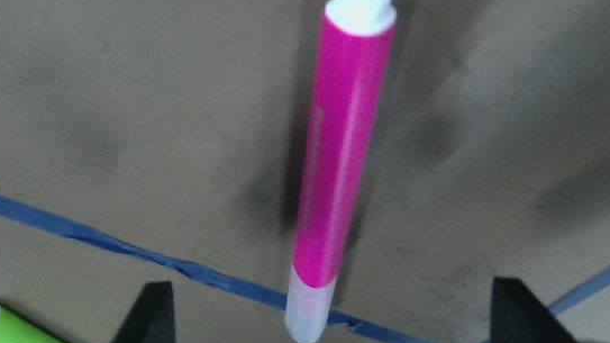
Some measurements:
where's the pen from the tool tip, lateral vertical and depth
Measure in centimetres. right 0.2; up 4.3; back 2.1
